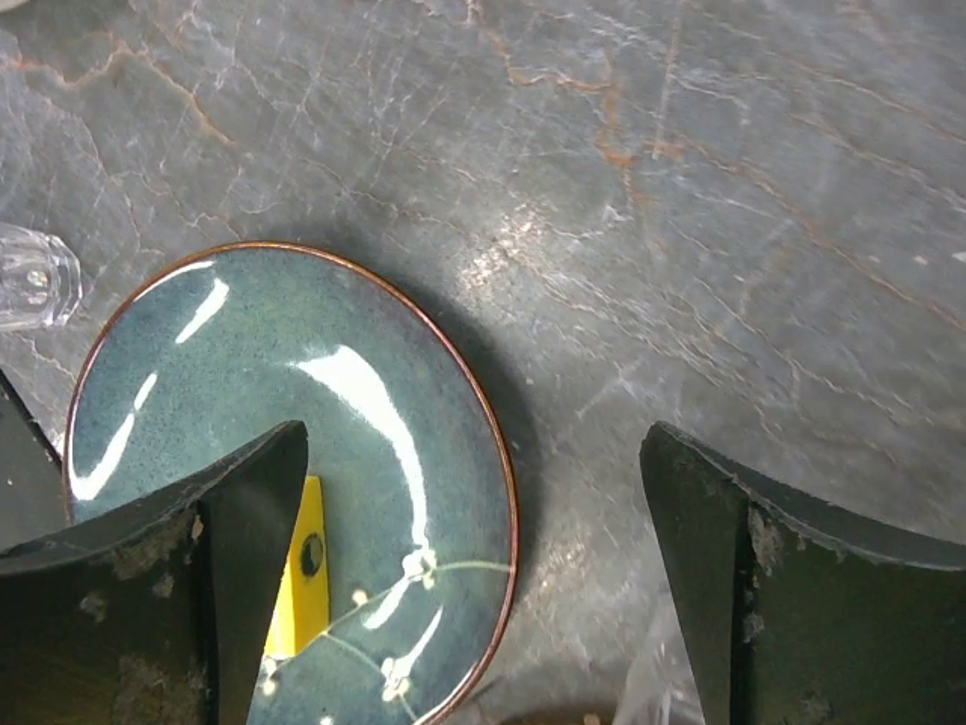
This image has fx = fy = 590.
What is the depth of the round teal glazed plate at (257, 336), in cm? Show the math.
True span ≈ 20.6 cm
Edges: (142, 289), (475, 680)
Span in pixels = sqrt((475 - 142)^2 + (680 - 289)^2) = 514 px
Distance from the camera = focal length * true span / span in pixels = 590 * 20.6 / 514 = 23.6 cm
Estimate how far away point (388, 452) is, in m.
0.235
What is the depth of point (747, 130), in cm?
20.0
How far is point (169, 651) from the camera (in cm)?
8.3
